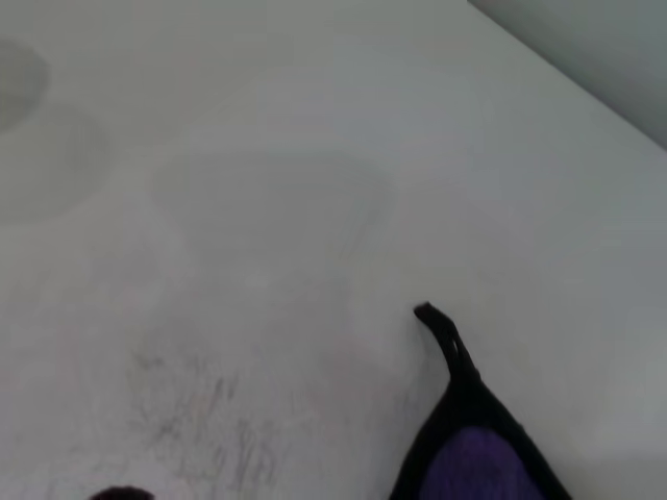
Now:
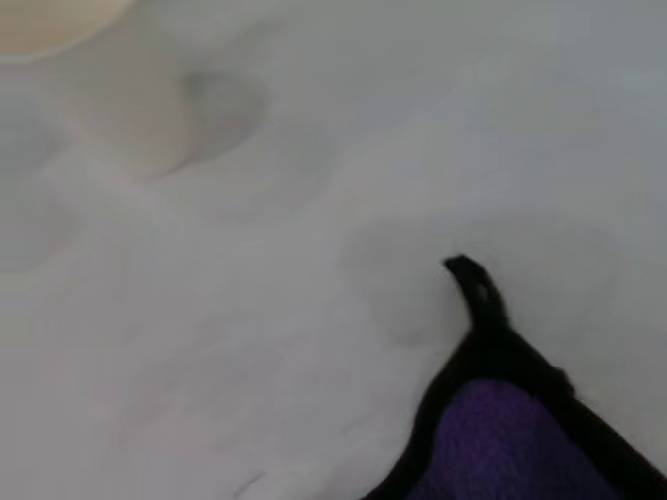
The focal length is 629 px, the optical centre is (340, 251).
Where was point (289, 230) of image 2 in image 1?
[22, 257]
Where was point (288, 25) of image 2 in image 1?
[52, 22]
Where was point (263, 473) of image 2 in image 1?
out of view
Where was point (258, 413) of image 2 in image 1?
out of view
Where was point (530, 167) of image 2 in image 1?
[272, 216]
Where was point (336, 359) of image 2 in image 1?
[55, 400]
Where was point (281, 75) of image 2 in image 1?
[37, 79]
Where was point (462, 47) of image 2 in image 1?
[228, 82]
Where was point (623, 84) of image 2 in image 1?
[363, 147]
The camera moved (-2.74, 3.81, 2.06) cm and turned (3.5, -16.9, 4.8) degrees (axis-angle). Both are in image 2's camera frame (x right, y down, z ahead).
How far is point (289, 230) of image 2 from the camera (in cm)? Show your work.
Match in image 1: (22, 257)
Lens distortion: small
With the camera's turn undone = (22, 257) rotated by (-3.5, 16.9, -4.8) degrees = (232, 310)
Parallax in y = 310 - 230 = 80 px
Pixels from centre = 310 - 251 = 59 px
Depth = (focal length · move down - pixels from centre · move ahead) / parallax = (629 · 3.81 - 59 · 2.06) / 80 = (2396.49 - 121.54) / 80 = 2274.95 / 80 = 28.4 cm
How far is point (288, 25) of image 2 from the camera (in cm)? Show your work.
Match in image 1: (52, 22)
Lens distortion: small
With the camera's turn undone = (52, 22) rotated by (-3.5, 16.9, -4.8) degrees = (244, 97)
Parallax in y = 97 - 25 = 72 px
Pixels from centre = 97 - 251 = -154 px
Depth = (focal length · move down - pixels from centre · move ahead) / parallax = (629 · 3.81 - (-154) · 2.06) / 72 = (2396.49 - (-317.24)) / 72 = 2713.73 / 72 = 37.7 cm
